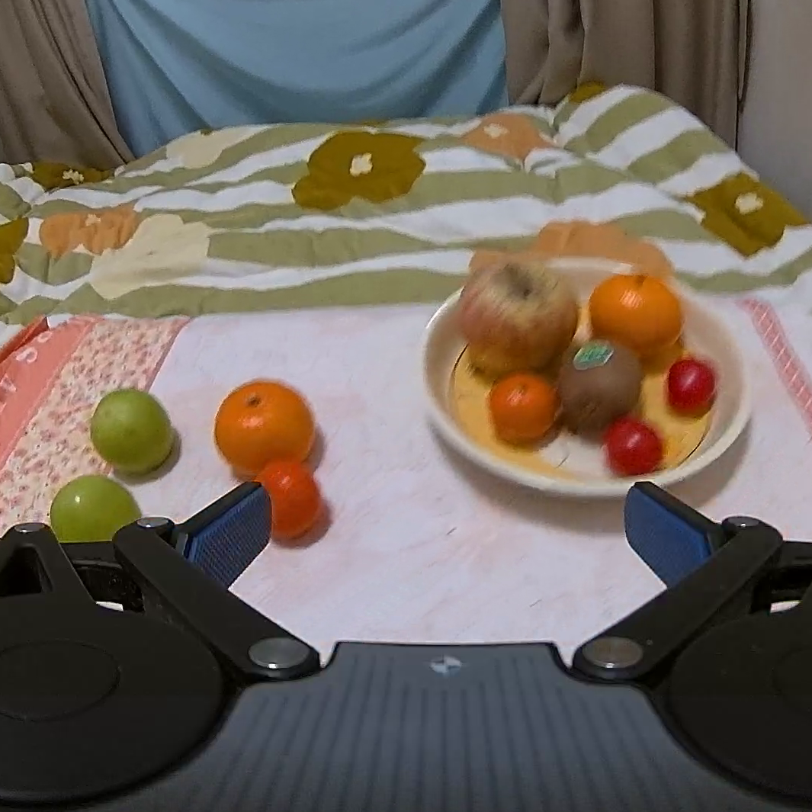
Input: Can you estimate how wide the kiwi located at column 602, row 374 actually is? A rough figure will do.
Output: It measures about 2 inches.
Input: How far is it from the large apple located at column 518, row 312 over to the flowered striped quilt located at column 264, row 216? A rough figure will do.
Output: Around 30 inches.
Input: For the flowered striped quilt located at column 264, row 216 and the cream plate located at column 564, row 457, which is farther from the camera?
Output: Farther: the flowered striped quilt
